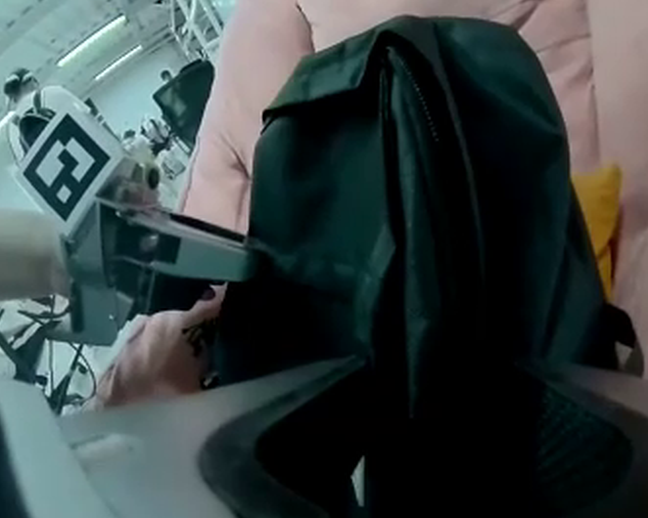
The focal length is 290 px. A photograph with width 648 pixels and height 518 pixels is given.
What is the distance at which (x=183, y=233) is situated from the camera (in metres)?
0.205

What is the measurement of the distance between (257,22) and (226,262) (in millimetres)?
369

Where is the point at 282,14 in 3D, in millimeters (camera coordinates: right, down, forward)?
(-85, -336, 353)

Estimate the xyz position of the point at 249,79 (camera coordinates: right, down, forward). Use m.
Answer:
(-0.115, -0.235, 0.373)

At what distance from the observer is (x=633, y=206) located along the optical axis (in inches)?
5.40

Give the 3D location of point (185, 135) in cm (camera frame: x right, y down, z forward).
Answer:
(-105.0, -83.6, 209.4)

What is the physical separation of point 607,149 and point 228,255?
1.002ft

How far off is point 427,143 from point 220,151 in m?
0.371

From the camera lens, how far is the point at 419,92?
8.4 cm

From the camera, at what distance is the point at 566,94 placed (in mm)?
175

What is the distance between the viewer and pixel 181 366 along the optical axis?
0.318 m

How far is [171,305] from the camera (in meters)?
0.264

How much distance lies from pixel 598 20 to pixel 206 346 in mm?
479

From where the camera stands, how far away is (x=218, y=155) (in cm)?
39.6

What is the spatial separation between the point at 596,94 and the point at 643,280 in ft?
0.544

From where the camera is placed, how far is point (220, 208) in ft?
1.274

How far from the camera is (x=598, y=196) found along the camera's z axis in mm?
134
